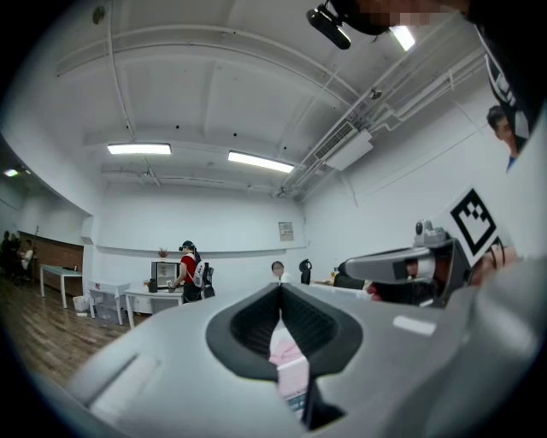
**Question:** Need depth of the spot at pixel [330, 188] from the camera.
**Answer:** 10 feet.

**Question:** What's the camera depth reading for the spot at pixel [255, 157]?
**Answer:** 6 feet.

**Question:** How far is the spot at pixel [291, 228] from me, looking through this camera?
**Answer:** 12 feet.

**Question:** Of the spot at pixel [310, 125] and the spot at pixel [203, 211], which has the smaller depth?
**Answer:** The spot at pixel [310, 125].

**Question:** Please tell me the depth of the spot at pixel [169, 180] as seen from the camera.
**Answer:** 8 feet.

